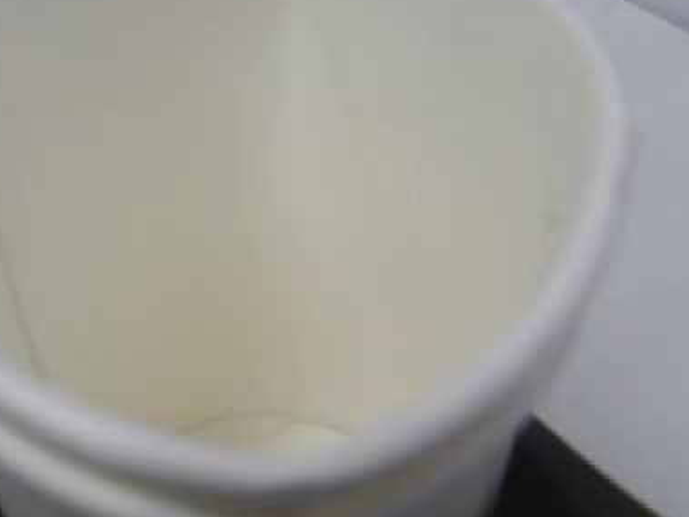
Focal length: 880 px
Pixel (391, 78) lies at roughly 4 inches from the camera.
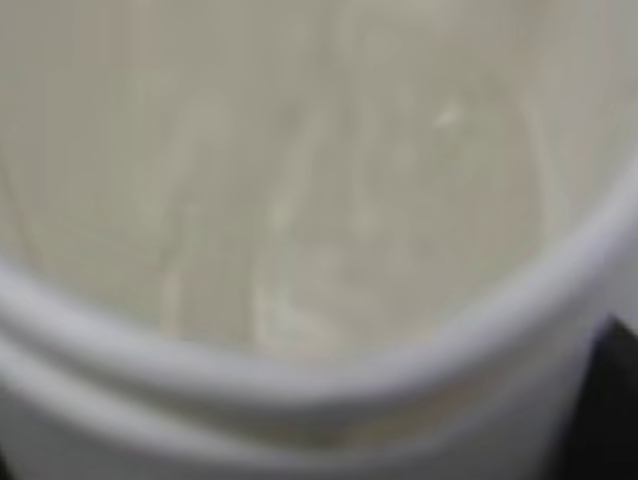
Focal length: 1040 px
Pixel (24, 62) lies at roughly 4 inches from the camera.
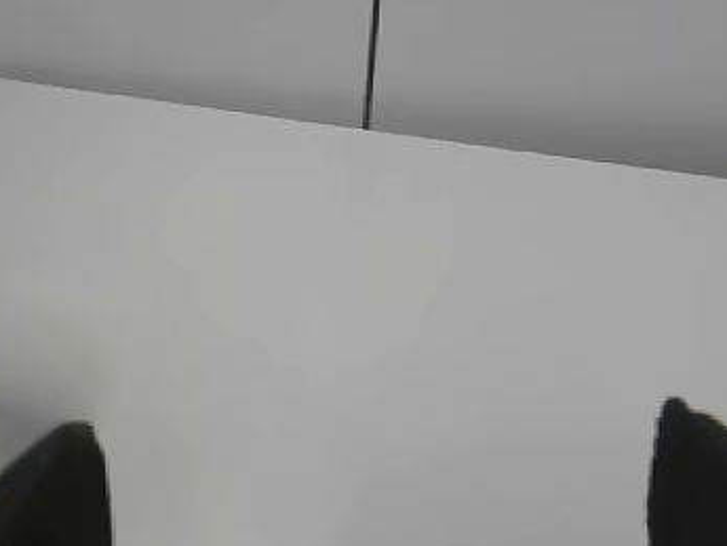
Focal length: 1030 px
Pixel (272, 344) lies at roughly 18 inches from the camera.
